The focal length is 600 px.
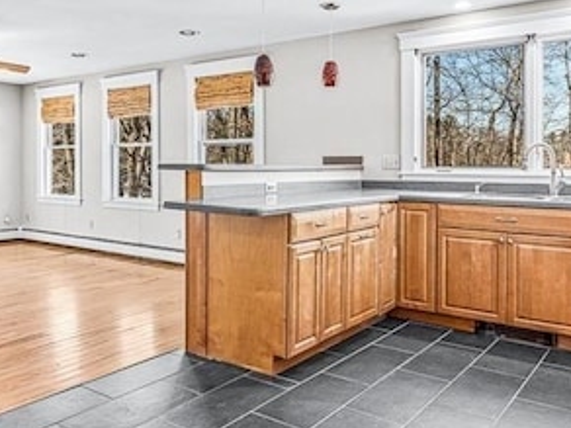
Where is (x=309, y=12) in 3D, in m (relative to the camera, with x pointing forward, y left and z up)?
(4.69, -0.19, 1.63)

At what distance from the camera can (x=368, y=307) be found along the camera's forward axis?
4.05 metres

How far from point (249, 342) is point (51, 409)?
3.58 ft

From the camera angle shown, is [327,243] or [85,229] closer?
[327,243]

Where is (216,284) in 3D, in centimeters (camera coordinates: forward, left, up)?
(362, 42, -41)

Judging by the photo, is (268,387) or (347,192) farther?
(347,192)

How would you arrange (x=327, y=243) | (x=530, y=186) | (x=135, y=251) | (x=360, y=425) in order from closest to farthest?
(x=360, y=425) → (x=327, y=243) → (x=530, y=186) → (x=135, y=251)

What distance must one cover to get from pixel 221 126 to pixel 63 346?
10.7 ft

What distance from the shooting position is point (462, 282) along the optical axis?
13.5 feet

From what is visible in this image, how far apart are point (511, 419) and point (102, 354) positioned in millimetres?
2313

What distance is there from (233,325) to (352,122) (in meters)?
2.48

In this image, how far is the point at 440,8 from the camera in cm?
454

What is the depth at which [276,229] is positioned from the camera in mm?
3282

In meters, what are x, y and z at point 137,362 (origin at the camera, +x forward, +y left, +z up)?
(3.56, 0.87, -0.86)

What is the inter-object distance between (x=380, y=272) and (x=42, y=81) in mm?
6178

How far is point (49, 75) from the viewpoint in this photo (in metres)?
7.73

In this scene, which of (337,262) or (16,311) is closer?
(337,262)

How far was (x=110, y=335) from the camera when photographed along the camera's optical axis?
4099mm

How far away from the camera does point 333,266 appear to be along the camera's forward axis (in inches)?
144

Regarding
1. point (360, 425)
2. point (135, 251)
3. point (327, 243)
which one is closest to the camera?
point (360, 425)

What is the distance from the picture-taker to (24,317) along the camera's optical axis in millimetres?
4542

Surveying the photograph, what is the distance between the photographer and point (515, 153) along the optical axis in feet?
15.0

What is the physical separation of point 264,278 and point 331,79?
1789 mm
